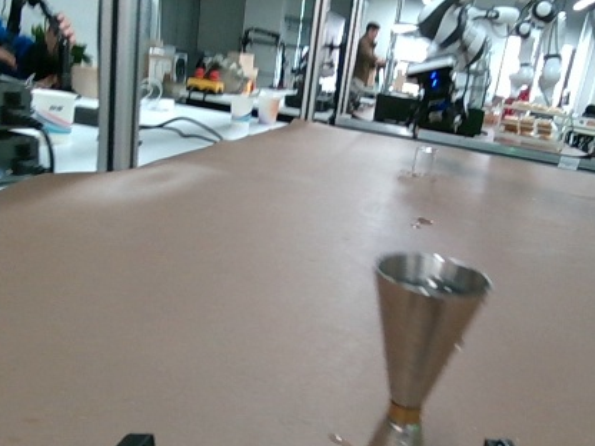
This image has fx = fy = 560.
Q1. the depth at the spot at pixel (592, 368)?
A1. Approximately 16.1in.

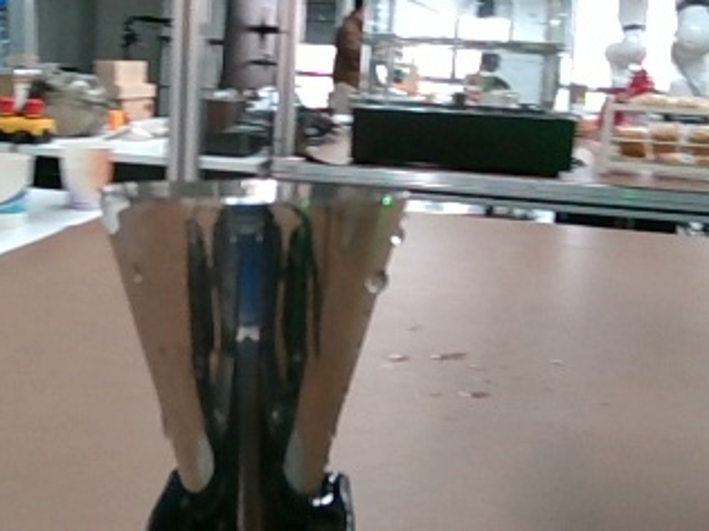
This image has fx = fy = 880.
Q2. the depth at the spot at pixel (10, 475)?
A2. Approximately 16.1in.

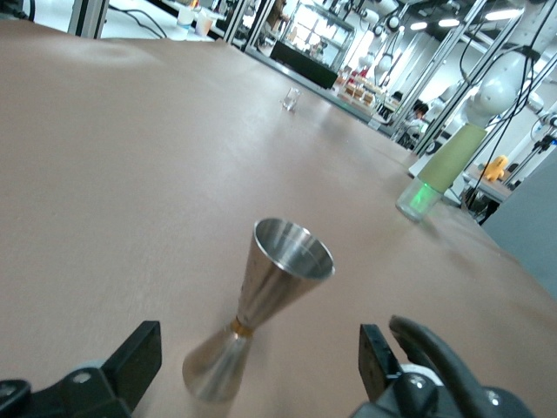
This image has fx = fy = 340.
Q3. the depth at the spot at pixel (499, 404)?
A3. Approximately 3.6in.

